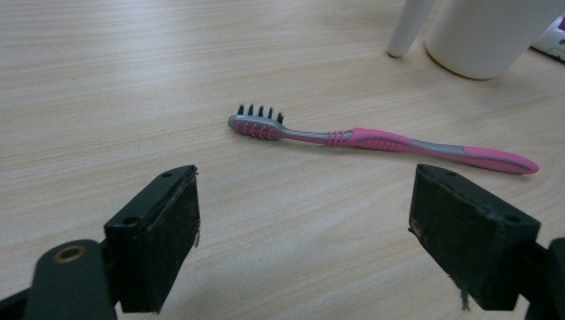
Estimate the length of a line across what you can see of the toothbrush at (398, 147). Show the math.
Physical size ≈ 18.9 cm
Opposite edges: (230, 116), (533, 173)
Apparent size = sqrt((533 - 230)^2 + (173 - 116)^2) = 308 px
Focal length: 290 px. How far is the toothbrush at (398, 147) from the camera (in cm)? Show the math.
Depth = focal length * physical size / apparent size = 290 * 18.9 / 308 = 17.8 cm
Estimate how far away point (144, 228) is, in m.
0.064
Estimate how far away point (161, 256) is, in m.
0.071
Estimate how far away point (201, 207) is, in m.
0.138
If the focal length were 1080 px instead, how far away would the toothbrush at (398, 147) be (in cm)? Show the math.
Depth = focal length * physical size / apparent size = 1080 * 18.9 / 308 = 66.3 cm
